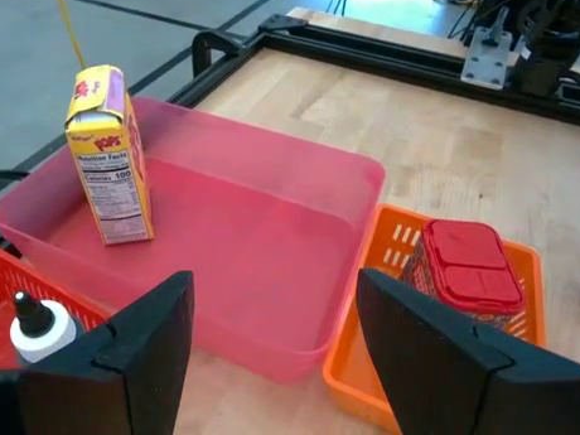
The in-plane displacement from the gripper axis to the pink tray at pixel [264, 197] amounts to 1.7 centimetres right and 6.7 centimetres down.
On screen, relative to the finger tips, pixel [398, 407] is lower.
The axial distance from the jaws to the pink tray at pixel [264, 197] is 28.2 centimetres.
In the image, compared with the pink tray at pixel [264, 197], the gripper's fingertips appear lower.
